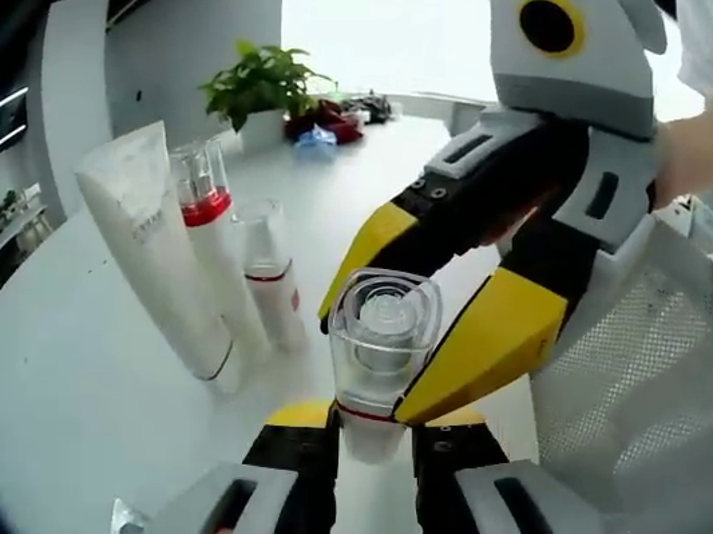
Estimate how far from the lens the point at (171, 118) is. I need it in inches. 78.3
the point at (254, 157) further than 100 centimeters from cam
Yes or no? no
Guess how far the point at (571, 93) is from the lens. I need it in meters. 0.068
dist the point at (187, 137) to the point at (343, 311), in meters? 2.863
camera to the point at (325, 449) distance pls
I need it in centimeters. 7.2
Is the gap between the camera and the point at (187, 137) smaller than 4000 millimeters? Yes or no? yes
